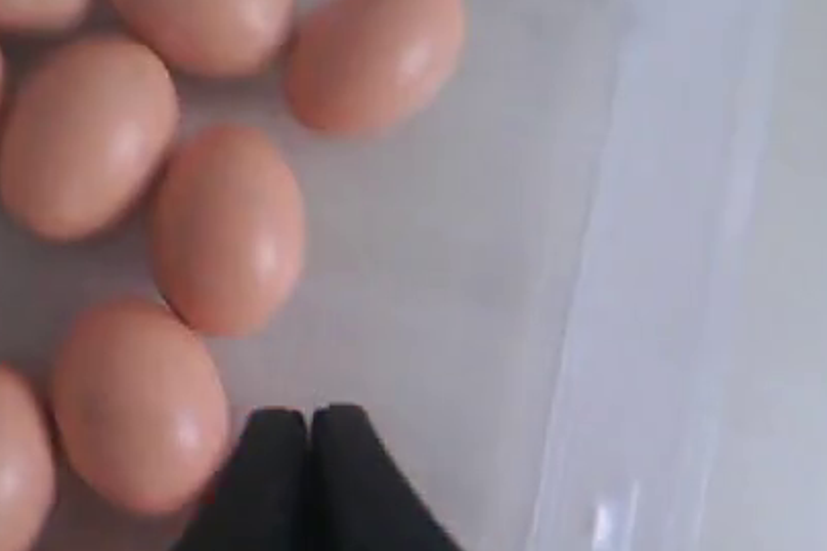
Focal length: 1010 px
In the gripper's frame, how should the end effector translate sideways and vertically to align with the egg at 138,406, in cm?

3.7 cm to the left, then 5.4 cm down.

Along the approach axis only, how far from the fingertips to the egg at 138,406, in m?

0.105 m.

